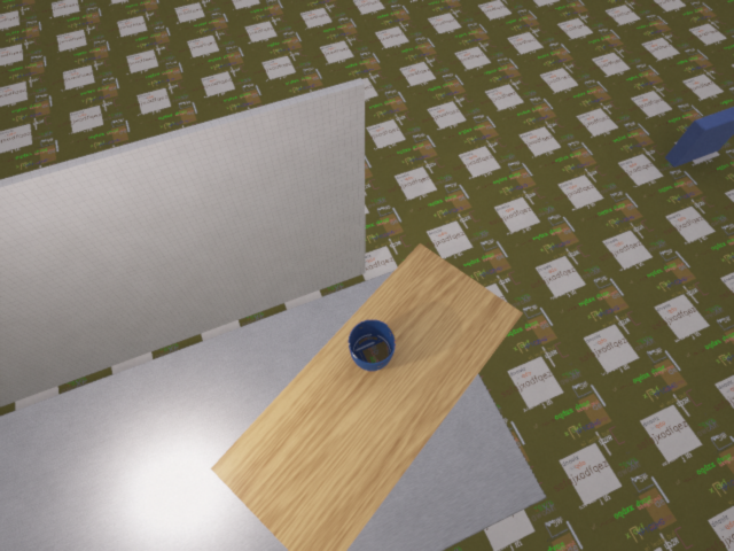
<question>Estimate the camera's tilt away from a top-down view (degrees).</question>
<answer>29</answer>
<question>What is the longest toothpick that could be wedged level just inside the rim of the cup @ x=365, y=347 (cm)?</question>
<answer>8.8</answer>
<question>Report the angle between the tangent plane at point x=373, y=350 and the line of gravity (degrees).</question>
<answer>90</answer>
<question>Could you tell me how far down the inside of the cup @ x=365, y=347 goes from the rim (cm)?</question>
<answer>7.6</answer>
